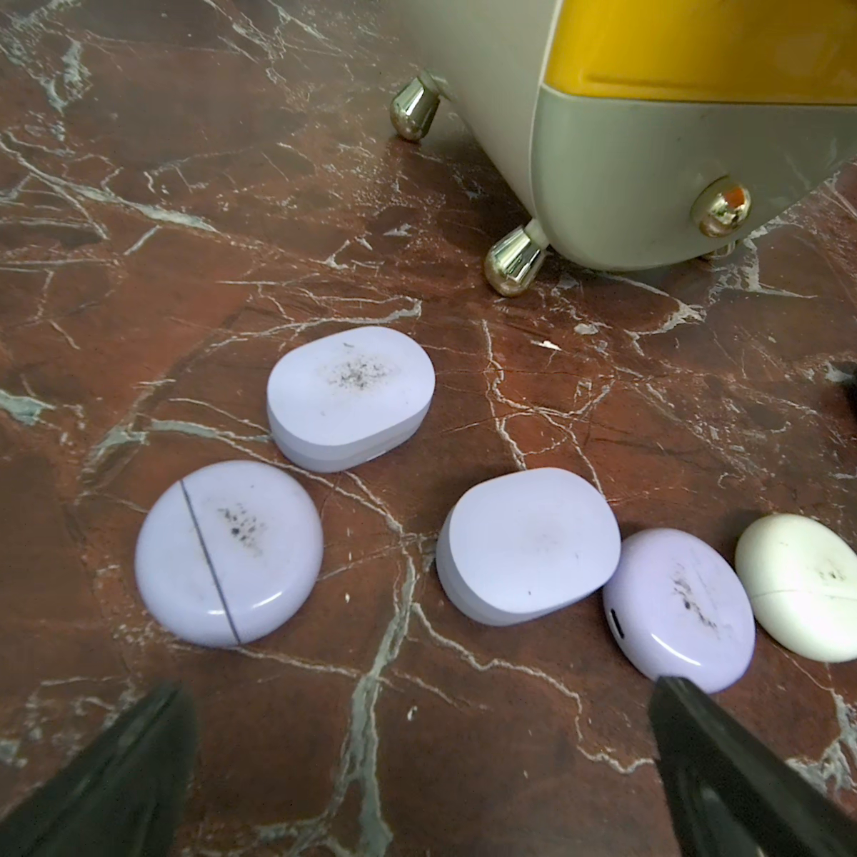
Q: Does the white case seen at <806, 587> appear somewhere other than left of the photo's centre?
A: yes
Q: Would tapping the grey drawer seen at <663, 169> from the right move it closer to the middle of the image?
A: yes
